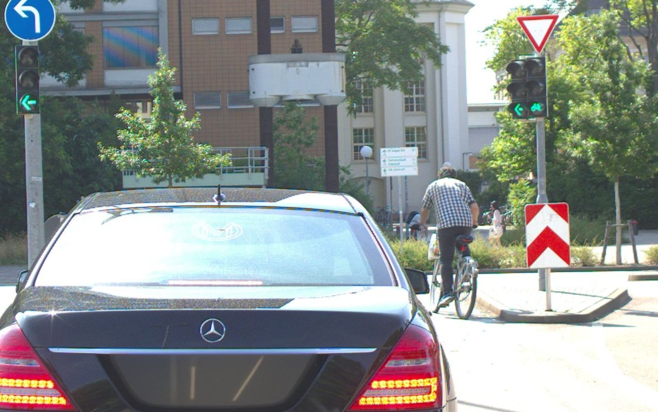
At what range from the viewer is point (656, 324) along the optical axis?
2031 centimetres

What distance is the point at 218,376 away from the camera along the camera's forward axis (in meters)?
6.02

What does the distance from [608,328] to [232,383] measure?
46.0 ft

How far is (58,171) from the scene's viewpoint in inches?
2430

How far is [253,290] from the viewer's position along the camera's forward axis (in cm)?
648

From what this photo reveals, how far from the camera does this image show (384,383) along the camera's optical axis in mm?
6072

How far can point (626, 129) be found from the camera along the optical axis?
1824 inches

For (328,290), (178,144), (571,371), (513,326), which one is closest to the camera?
(328,290)

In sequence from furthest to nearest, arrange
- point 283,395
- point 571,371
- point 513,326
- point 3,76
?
point 3,76
point 513,326
point 571,371
point 283,395

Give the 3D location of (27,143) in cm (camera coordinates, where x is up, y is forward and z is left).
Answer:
(214, 6012, 1035)

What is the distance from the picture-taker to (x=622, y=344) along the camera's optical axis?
17.7 metres

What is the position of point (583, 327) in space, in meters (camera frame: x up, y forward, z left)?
(-1.35, 19.89, -2.86)

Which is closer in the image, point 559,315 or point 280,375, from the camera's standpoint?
point 280,375

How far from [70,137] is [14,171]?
236 cm

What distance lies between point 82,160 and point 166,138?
13910mm

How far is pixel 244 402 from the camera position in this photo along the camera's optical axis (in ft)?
19.6

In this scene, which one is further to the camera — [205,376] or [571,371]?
[571,371]

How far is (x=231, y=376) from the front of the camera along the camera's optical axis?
6013mm

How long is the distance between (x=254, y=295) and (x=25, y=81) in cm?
5421

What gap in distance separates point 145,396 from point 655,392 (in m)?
8.63

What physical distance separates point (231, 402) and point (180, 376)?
7.7 inches

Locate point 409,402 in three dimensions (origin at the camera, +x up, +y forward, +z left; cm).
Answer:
(-67, 609, -28)

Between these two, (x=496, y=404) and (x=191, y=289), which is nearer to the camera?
(x=191, y=289)
